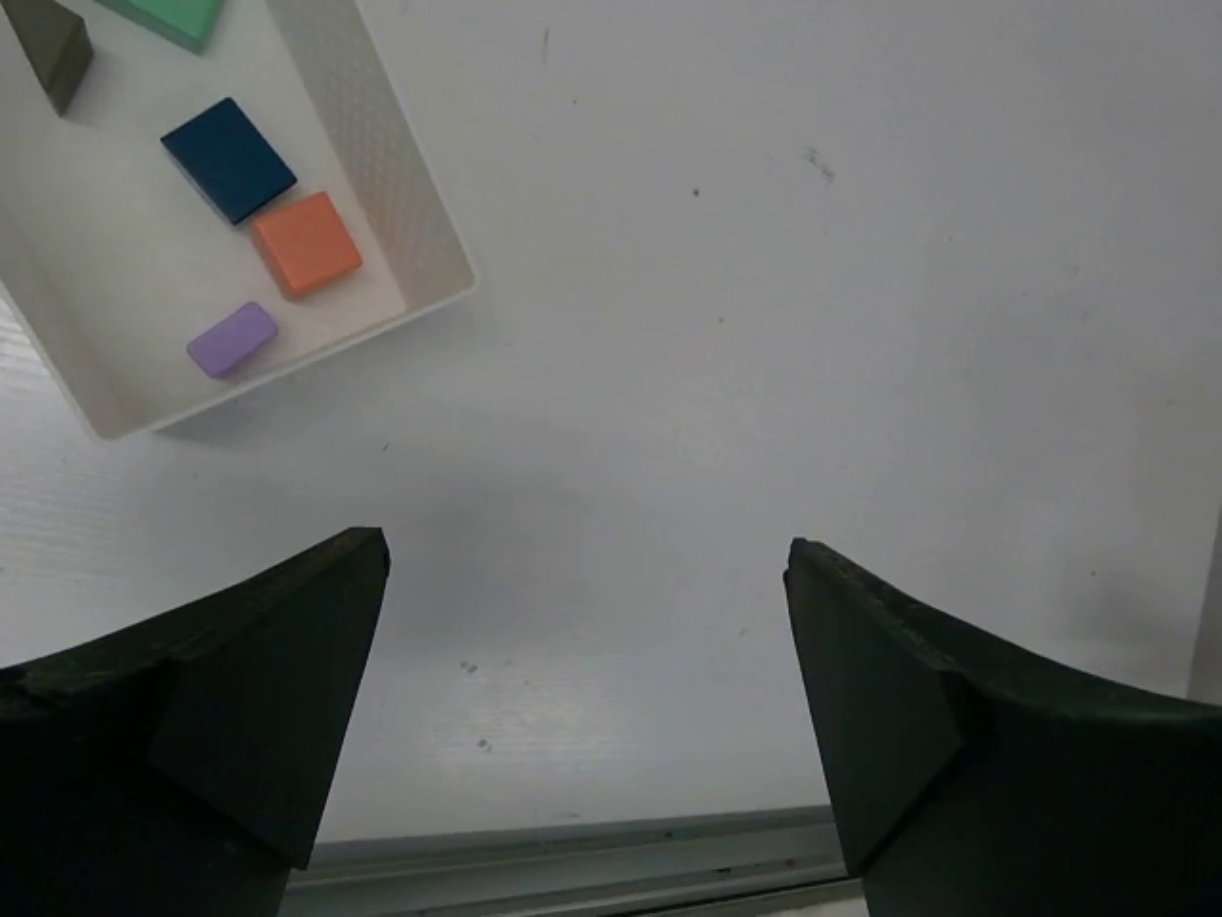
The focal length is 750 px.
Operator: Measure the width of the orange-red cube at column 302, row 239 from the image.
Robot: 3.2 centimetres
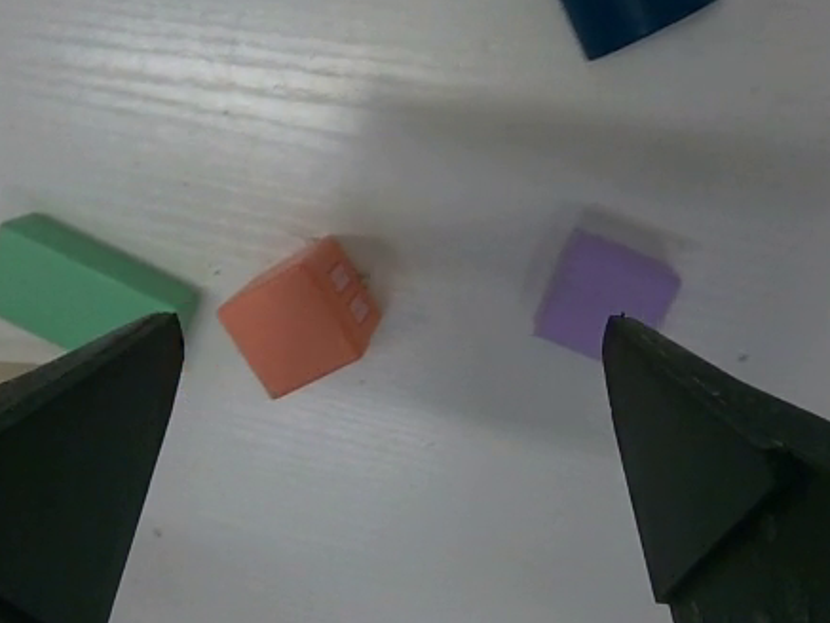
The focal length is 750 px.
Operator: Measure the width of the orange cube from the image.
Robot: 3.8 centimetres
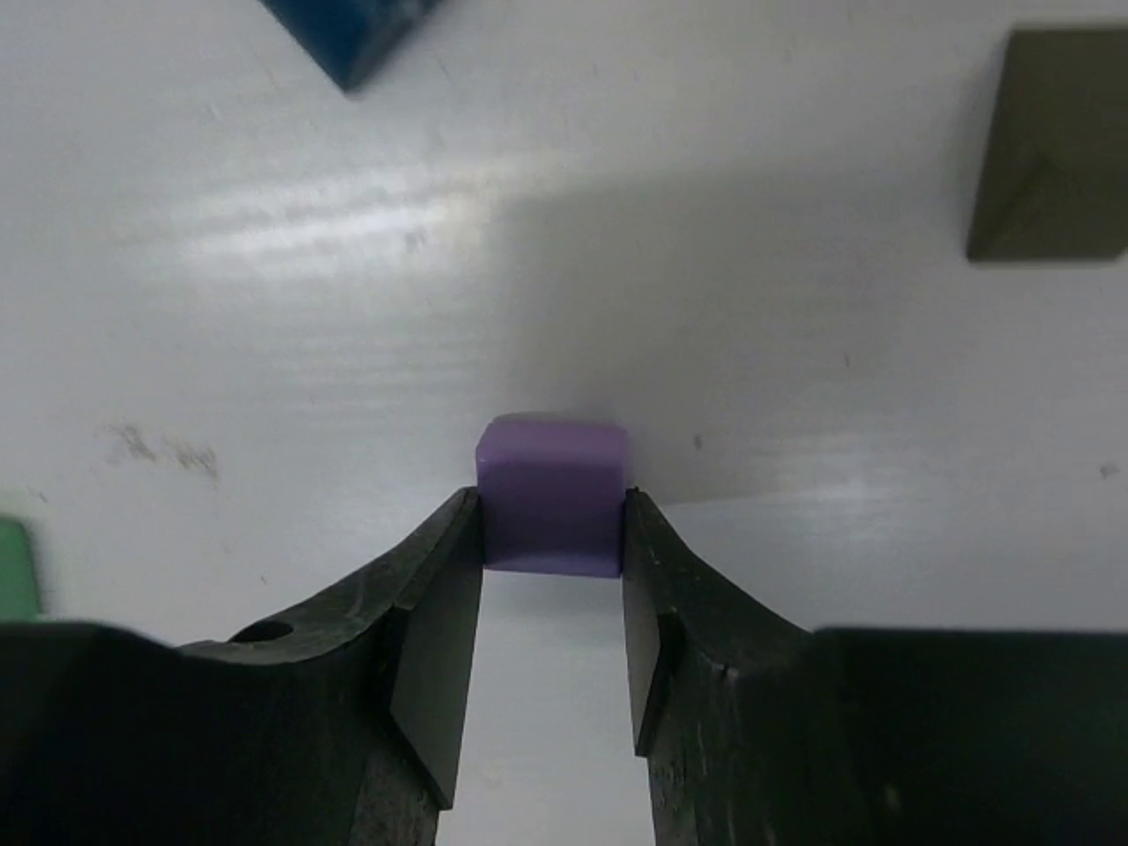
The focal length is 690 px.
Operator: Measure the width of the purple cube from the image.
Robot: 2.8 centimetres
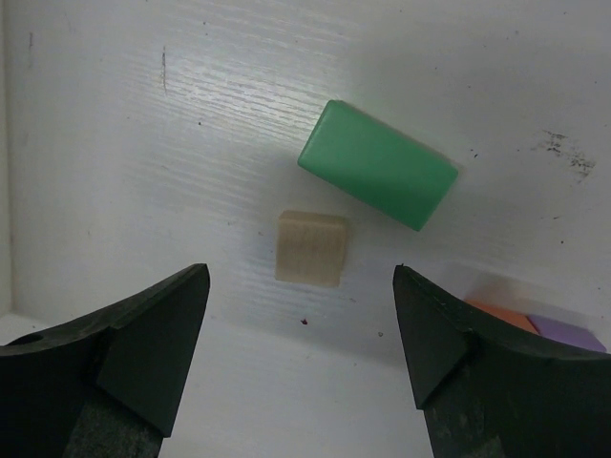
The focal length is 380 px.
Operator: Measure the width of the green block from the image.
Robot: 3.0 centimetres
